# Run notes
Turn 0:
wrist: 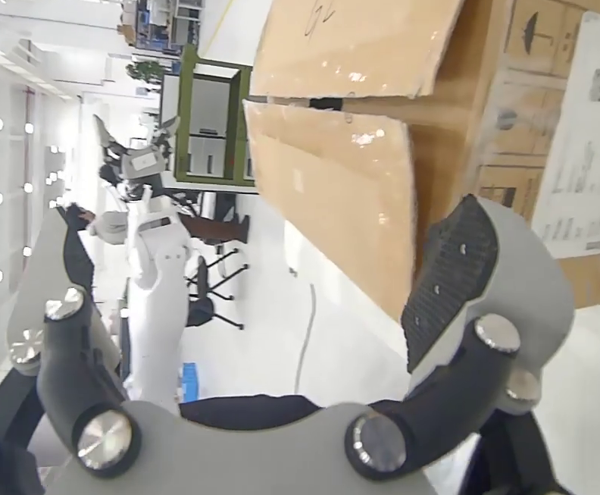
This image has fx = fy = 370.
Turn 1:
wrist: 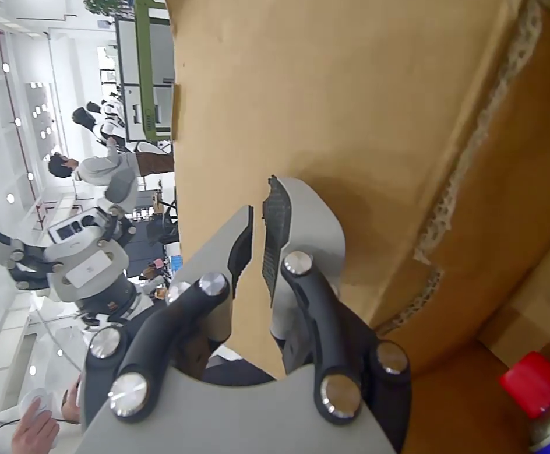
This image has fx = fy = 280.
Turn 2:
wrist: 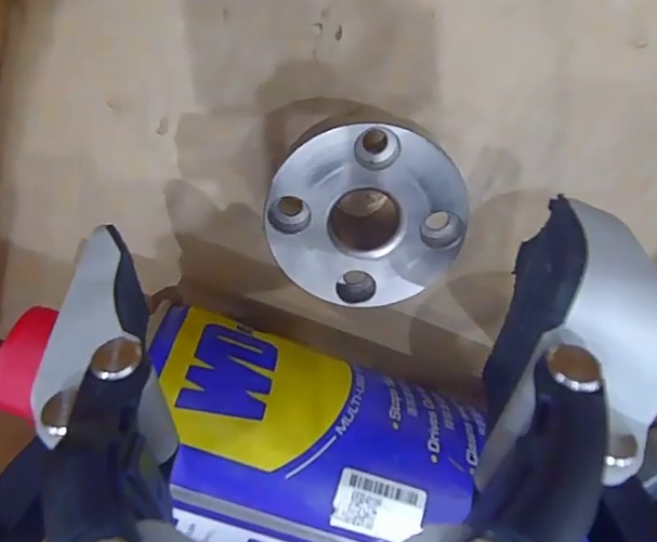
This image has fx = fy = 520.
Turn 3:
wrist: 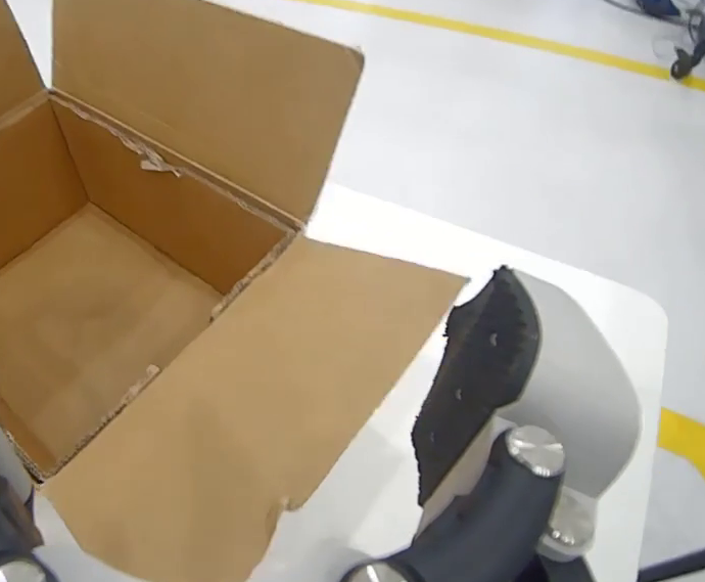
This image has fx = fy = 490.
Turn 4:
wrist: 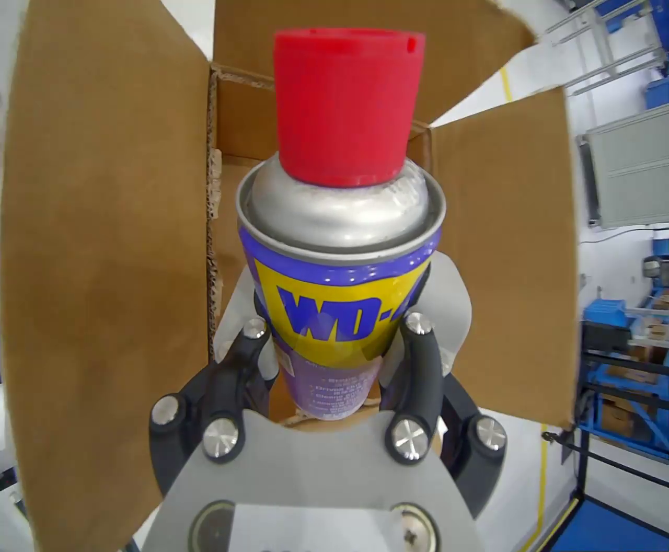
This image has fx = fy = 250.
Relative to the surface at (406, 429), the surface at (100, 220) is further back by 5.5 centimetres.
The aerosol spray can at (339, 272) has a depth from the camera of 6.4 centimetres.
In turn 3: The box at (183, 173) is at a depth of 37.3 centimetres.
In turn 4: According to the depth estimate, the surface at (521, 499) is 168.3 centimetres from the camera.
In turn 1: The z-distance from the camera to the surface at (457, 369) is 22.1 centimetres.
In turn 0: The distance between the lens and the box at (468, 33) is 15.9 centimetres.
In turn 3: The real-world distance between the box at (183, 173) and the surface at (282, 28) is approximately 14.2 centimetres.
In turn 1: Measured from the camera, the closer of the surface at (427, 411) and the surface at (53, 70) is the surface at (427, 411).
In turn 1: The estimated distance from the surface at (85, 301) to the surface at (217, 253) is 24.8 centimetres.
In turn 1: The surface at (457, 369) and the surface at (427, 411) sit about 4.6 centimetres from each other.
